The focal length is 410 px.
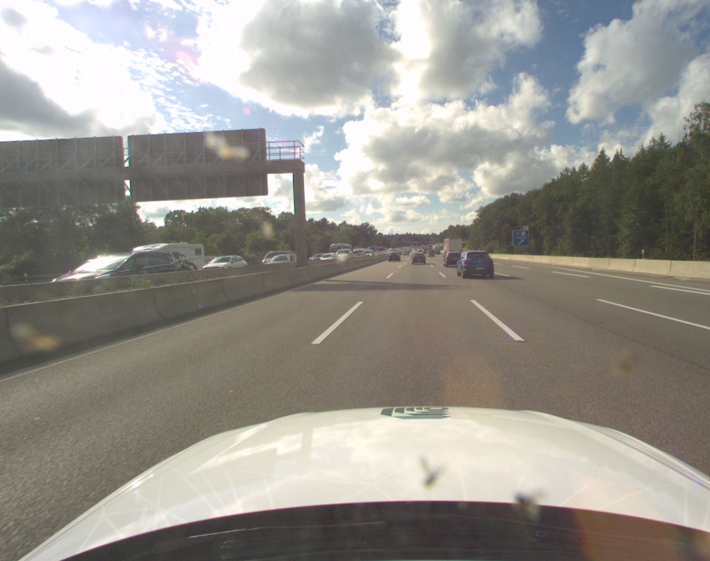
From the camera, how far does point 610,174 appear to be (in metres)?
71.1

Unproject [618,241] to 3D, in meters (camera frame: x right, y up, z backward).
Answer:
(47.15, 6.78, -67.83)

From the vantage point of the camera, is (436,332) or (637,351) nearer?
(637,351)

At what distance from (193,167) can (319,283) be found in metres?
11.4

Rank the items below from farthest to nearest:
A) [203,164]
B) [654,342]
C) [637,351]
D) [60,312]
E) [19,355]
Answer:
[203,164]
[60,312]
[19,355]
[654,342]
[637,351]

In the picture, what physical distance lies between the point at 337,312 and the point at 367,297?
3.81 meters

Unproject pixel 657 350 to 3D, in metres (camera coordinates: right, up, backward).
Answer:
(4.41, -1.02, -5.57)

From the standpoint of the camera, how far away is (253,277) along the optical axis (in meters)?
16.6

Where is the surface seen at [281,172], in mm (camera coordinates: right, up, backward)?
(-4355, 6675, -26049)

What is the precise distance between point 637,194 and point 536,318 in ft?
235

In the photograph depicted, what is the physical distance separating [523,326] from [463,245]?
7047cm

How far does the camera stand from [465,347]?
21.4 ft

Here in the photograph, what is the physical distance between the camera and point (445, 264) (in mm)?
41253

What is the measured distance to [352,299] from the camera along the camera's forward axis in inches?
554

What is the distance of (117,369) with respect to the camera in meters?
6.35

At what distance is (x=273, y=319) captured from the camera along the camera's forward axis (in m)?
10.3

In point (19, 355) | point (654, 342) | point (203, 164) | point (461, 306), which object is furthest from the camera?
point (203, 164)

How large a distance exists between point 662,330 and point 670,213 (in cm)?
6316

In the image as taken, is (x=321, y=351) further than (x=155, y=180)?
No

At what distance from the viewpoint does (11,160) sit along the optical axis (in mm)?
29835

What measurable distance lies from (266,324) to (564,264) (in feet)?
108

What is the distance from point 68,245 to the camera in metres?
48.7

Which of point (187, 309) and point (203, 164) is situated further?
point (203, 164)
